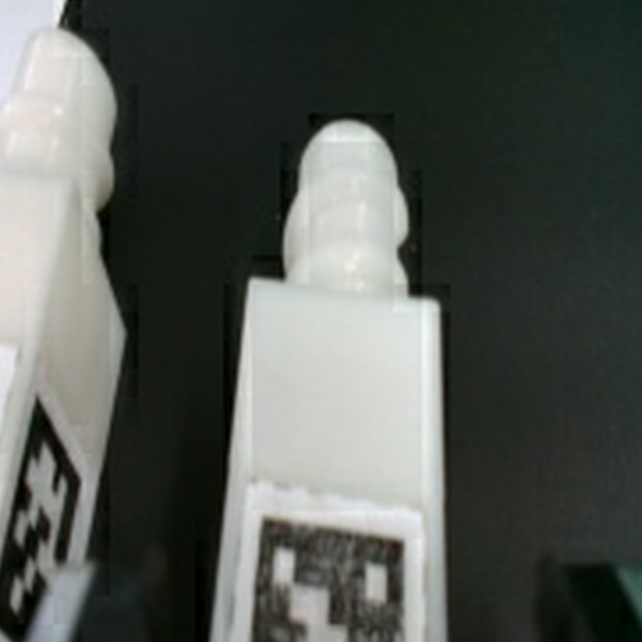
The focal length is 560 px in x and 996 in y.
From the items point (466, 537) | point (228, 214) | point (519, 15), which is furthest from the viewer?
point (519, 15)

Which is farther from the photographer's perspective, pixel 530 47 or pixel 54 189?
pixel 530 47

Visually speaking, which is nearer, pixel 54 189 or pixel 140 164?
pixel 54 189

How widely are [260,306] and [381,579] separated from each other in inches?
1.15

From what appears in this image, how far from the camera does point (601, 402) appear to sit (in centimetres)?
11.6

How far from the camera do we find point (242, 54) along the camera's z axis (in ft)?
0.48

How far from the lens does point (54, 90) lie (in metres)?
0.11

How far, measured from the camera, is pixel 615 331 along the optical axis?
0.12m

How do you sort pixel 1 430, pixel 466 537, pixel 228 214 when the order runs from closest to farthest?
pixel 1 430 < pixel 466 537 < pixel 228 214

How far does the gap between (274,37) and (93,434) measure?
0.247ft

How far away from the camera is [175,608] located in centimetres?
10.3

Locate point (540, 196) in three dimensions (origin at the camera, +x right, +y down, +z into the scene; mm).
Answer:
(51, -16, 132)

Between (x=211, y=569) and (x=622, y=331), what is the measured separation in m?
0.09

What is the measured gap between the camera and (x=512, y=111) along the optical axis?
0.460 ft

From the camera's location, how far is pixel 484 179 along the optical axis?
0.438ft

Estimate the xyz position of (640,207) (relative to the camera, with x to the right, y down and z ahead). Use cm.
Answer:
(7.4, -1.5, 13.1)

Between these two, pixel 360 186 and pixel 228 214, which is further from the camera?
pixel 228 214

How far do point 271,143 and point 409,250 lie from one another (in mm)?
37

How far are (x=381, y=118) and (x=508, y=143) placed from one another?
0.102 feet

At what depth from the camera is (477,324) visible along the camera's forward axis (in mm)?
121

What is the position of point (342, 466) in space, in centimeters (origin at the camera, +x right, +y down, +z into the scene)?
(0.3, 1.1, 7.8)

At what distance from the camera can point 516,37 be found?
0.485 ft
